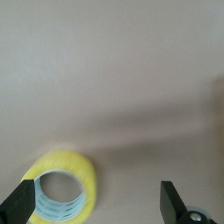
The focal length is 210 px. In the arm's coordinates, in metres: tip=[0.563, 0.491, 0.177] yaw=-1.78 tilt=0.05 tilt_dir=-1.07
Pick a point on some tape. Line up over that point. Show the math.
Tape: at (64, 189)
Spot straight below the gripper: (102, 135)
Gap right in the image ≈ -0.065 m
Gap up in the image ≈ -0.090 m
Image right, in the arm's axes = (cos(yaw), sin(yaw)) = (cos(-1.78), sin(-1.78)) = (-0.208, -0.978)
Image up, in the arm's axes = (-sin(yaw), cos(yaw)) = (0.978, -0.208)
Move = gap right × image right + gap up × image up = -0.065 × (-0.208, -0.978) + (-0.090) × (0.978, -0.208) = (-0.074, 0.082) m
New position = tip + move = (0.563, 0.491) + (-0.074, 0.082) = (0.489, 0.573) m
Length of the move = √((-0.074)² + 0.082²) = 0.110 m
Lined up before the move (within 0.02 m)? 0.110 ≥ 0.02, so no
